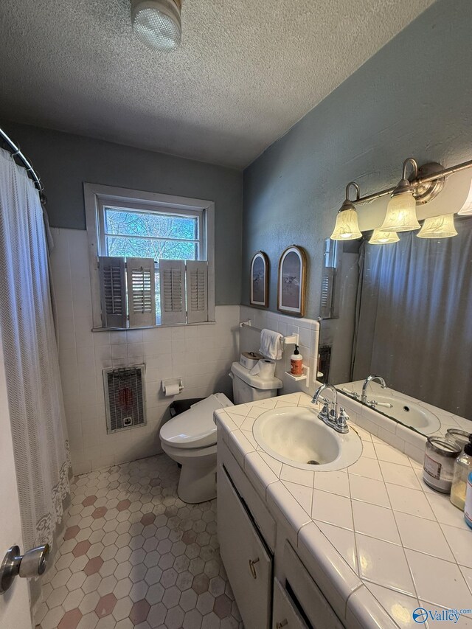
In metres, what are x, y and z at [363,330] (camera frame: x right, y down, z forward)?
(0.57, 0.07, 1.11)

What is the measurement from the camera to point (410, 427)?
0.89m

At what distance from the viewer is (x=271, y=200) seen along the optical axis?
169cm

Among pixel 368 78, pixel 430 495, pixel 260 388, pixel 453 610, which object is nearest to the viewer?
pixel 453 610

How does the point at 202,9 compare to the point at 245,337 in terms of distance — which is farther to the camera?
the point at 245,337

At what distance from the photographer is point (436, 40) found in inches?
31.6

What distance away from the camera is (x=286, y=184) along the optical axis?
60.7 inches

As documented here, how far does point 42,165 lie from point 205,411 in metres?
1.89

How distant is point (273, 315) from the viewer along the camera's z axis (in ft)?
5.51

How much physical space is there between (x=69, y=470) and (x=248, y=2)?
8.59ft

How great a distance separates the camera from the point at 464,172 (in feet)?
2.45

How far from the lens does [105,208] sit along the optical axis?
174 centimetres

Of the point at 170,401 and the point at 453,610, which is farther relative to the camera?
the point at 170,401

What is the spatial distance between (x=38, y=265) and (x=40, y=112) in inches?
34.6

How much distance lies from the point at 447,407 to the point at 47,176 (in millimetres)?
2337

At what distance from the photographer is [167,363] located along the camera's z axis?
1961 millimetres

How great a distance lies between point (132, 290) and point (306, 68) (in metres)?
1.54

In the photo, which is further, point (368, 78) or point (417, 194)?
point (368, 78)

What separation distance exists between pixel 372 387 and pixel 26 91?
2144 millimetres

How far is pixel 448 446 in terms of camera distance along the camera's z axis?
0.73m

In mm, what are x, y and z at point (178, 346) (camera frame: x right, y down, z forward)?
(-465, 261, 1980)

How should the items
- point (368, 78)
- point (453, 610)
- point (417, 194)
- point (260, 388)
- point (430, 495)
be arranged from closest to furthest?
point (453, 610)
point (430, 495)
point (417, 194)
point (368, 78)
point (260, 388)

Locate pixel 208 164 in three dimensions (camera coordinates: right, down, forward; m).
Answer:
(-0.22, -1.17, 1.93)
